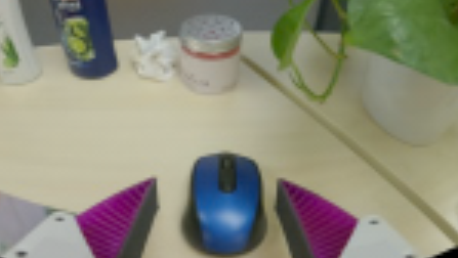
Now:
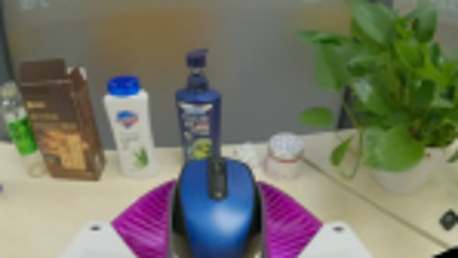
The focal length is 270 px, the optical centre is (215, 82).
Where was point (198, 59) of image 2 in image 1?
out of view
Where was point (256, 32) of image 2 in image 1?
out of view
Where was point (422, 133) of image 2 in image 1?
out of view
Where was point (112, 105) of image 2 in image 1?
out of view
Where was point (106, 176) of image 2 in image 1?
out of view
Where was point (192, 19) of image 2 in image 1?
out of view
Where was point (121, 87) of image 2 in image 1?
out of view
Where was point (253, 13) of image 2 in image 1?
out of view
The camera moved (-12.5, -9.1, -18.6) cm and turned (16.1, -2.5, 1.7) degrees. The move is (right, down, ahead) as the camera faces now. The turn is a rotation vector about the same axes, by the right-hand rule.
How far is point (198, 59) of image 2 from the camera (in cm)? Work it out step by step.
In image 1: out of view, so can't triangulate
Depth by eye ≈ 42.9 cm
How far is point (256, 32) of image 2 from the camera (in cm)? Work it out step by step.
In image 1: out of view, so can't triangulate
Depth by eye ≈ 60.9 cm
